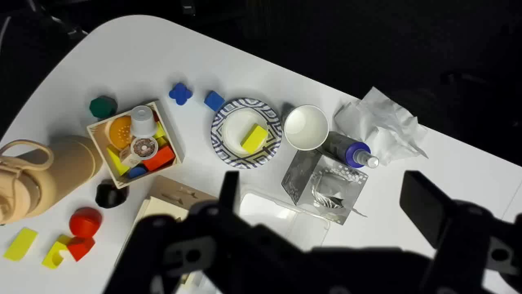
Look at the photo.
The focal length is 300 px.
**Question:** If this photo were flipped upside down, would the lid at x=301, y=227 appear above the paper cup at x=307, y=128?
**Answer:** yes

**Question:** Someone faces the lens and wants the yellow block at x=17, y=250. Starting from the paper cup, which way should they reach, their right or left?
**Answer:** right

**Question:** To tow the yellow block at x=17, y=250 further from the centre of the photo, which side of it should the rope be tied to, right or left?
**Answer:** left

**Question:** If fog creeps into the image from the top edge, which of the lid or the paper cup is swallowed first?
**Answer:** the paper cup

